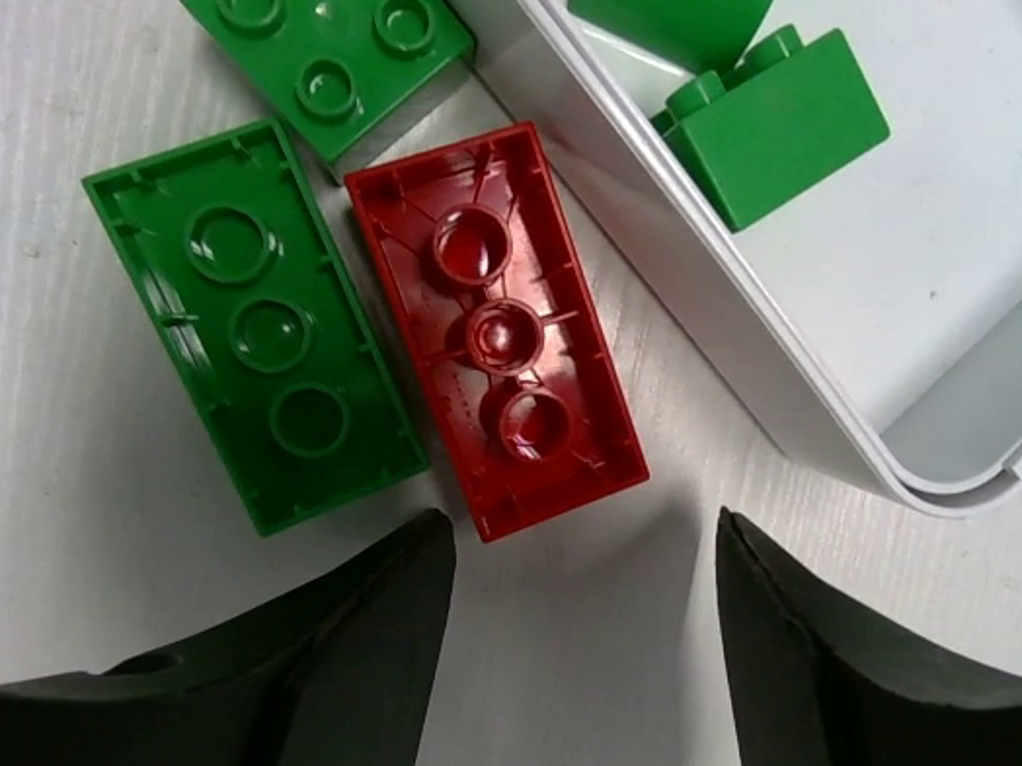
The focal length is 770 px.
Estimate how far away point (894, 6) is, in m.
0.154
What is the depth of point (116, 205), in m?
0.118
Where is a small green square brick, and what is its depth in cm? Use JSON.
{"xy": [352, 47], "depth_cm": 11.9}
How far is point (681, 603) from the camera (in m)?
0.165
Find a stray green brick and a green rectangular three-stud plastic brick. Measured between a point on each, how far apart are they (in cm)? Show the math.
Stray green brick: pixel (763, 131), depth ≈ 11.8 cm
Green rectangular three-stud plastic brick: pixel (213, 223), depth ≈ 12.2 cm
Difference in the image plane ≈ 8.9 cm
Depth difference = 12.2 − 11.8 = 0.4 cm
Total distance = √(difference in the image plane² + depth difference²) = √(8.9² + 0.4²) = 8.9 cm
